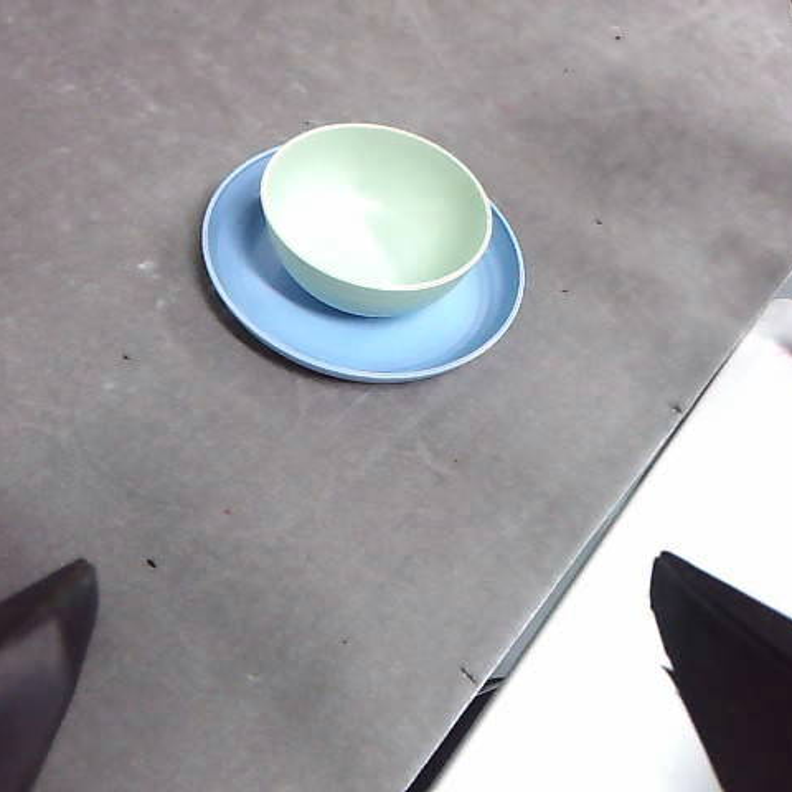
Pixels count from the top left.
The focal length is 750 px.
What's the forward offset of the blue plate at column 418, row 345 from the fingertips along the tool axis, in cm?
32.6 centimetres.

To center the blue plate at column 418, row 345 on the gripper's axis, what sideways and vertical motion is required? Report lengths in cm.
Right by 2.4 centimetres, down by 5.7 centimetres.

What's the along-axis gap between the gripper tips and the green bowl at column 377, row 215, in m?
0.405 metres.

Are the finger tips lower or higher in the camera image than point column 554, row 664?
Higher.

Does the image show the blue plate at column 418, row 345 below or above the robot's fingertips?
Above.

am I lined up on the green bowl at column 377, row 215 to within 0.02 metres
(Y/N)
Y.

